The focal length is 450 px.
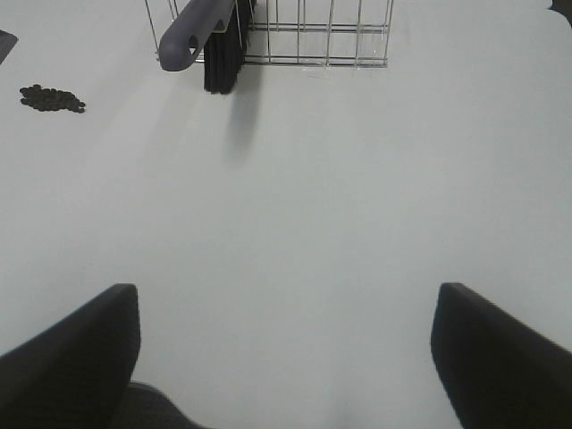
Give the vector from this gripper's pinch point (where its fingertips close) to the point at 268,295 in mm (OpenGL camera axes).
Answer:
(-15, -51, -261)

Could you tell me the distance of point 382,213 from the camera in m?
0.431

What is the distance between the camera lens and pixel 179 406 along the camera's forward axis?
32.9 centimetres

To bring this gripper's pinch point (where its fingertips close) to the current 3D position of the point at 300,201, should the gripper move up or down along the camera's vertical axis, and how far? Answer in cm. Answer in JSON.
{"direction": "up", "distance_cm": 2.9}

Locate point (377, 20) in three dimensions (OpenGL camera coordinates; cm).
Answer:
(13.1, 25.5, -64.2)

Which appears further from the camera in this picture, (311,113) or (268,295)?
(311,113)

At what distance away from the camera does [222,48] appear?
523 mm

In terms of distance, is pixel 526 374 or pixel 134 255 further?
pixel 134 255

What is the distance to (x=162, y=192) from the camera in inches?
17.91

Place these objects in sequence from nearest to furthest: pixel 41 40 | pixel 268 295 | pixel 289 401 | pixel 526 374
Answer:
1. pixel 526 374
2. pixel 289 401
3. pixel 268 295
4. pixel 41 40

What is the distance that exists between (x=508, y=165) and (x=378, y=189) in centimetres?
13.9

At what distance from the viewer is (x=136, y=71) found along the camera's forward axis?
1.906ft

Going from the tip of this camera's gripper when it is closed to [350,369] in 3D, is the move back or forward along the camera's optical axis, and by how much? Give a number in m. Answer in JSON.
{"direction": "forward", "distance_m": 0.221}

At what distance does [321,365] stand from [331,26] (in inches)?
16.79

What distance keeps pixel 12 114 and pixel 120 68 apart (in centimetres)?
13.9

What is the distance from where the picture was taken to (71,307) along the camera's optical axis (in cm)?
37.9

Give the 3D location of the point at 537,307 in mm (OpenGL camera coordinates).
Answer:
(205, -88, -369)

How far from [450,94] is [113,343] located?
20.45 inches

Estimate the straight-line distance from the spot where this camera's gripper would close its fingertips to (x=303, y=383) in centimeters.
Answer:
24.1

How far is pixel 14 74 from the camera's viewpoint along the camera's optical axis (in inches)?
22.92

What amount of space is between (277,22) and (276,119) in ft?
0.654

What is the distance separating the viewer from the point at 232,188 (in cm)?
45.6

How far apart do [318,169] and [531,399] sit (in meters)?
0.396

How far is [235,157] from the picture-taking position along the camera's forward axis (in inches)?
18.98

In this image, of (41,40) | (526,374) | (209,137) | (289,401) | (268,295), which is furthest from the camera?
(41,40)

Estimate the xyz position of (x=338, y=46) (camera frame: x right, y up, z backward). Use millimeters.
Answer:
(71, 207, -607)

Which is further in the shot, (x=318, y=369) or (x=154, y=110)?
(x=154, y=110)
